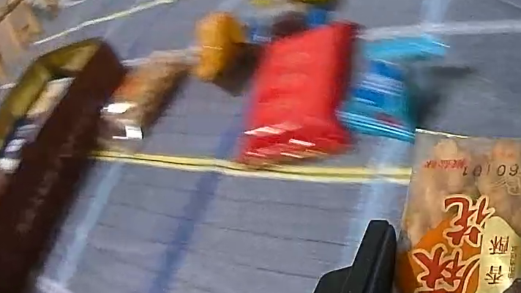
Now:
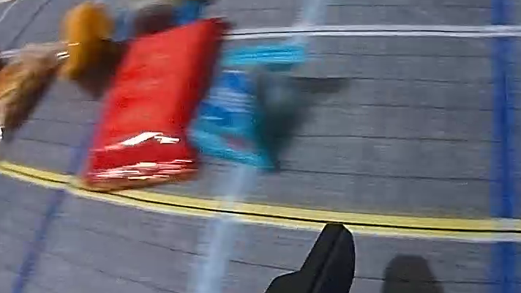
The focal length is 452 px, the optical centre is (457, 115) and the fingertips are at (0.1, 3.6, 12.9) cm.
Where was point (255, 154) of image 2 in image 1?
[404, 128]
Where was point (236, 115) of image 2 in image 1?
[388, 97]
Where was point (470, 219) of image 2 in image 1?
out of view
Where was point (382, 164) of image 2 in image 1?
[510, 131]
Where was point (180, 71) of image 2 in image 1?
[325, 66]
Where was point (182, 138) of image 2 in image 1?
[334, 120]
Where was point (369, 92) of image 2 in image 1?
[494, 76]
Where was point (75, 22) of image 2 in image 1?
[210, 29]
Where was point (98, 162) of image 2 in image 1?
[252, 145]
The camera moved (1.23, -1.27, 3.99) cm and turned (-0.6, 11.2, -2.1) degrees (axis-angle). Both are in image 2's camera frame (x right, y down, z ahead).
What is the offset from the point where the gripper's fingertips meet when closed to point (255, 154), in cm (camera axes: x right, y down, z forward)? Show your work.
In image 1: (404, 128)
Lens distortion: too large to triangulate
Estimated depth ≈ 16.1 cm
Right of the camera ≈ -7.8 cm
Down from the camera ≈ 1.5 cm
From the fingertips = (right, down, depth) - fingertips = (-7.8, 1.5, 16.1) - (0.1, 3.6, 12.9) = (-7.9, -2.1, 3.2) cm
Between the fingers? no
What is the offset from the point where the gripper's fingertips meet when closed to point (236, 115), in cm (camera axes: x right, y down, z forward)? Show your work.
In image 1: (388, 97)
Lens distortion: too large to triangulate
Estimated depth ≈ 15.8 cm
Right of the camera ≈ -8.5 cm
Down from the camera ≈ 0.0 cm
From the fingertips = (right, down, depth) - fingertips = (-8.5, 0.0, 15.8) - (0.1, 3.6, 12.9) = (-8.6, -3.6, 2.9) cm
Between the fingers? no
